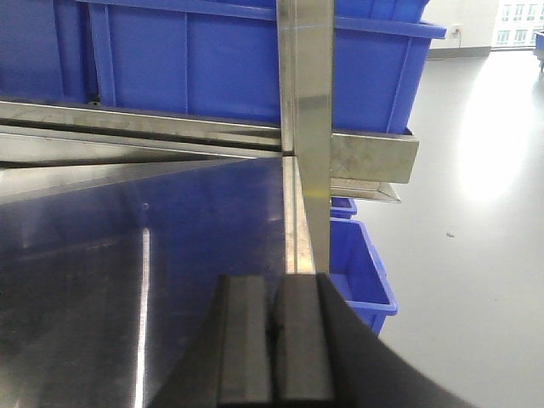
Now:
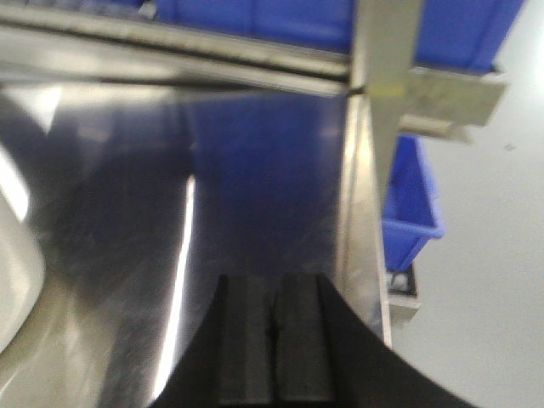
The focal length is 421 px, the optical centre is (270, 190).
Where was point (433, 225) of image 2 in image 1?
[386, 302]
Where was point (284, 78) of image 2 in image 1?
[222, 150]
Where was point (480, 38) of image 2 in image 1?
[388, 108]
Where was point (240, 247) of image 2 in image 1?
[183, 277]
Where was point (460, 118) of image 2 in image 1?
[385, 177]
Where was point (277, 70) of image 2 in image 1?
[216, 143]
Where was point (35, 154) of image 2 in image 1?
out of view
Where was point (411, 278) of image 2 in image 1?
hidden
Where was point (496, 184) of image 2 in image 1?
[444, 269]
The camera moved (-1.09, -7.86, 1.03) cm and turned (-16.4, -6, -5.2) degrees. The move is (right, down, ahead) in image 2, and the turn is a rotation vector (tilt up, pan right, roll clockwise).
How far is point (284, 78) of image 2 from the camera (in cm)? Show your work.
In image 1: (222, 150)
Lens distortion: small
Corrected for the turn = (222, 150) rotated by (16.4, 6, 5.2) degrees = (274, 20)
Disparity in y = 20 - 78 = -58 px
Pixels from centre = 20 - 190 = -170 px
Depth = (focal length * move down - pixels from centre * move ahead) / disparity = (421 * (-7.86) - (-170) * 1.03) / (-58) = (-3309.06 - (-175.1)) / (-58) = -3133.96 / (-58) = 54.0 cm
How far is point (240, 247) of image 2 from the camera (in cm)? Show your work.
In image 1: (183, 277)
Lens distortion: small
Corrected for the turn = (183, 277) rotated by (16.4, 6, 5.2) degrees = (227, 149)
Disparity in y = 149 - 247 = -98 px
Pixels from centre = 149 - 190 = -41 px
Depth = (focal length * move down - pixels from centre * move ahead) / disparity = (421 * (-7.86) - (-41) * 1.03) / (-98) = (-3309.06 - (-42.23)) / (-98) = -3266.83 / (-98) = 33.3 cm
